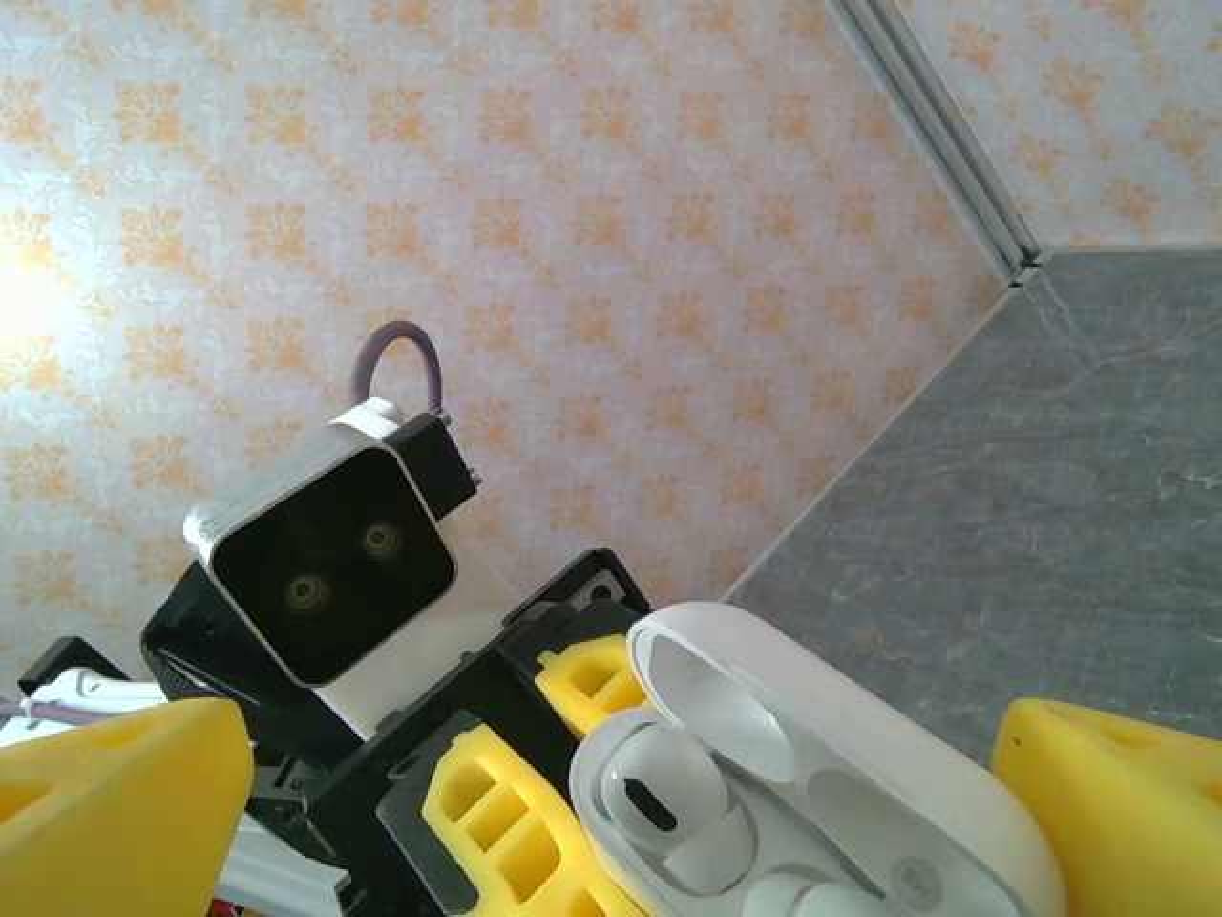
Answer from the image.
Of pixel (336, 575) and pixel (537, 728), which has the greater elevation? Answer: pixel (336, 575)
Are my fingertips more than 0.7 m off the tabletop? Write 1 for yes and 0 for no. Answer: 0
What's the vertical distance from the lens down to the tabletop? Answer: 0.438 m
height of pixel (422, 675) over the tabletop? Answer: 0.371 m
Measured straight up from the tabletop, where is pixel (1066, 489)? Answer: 0.000 m
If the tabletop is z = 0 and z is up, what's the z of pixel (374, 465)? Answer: 0.414 m
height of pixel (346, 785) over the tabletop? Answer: 0.376 m
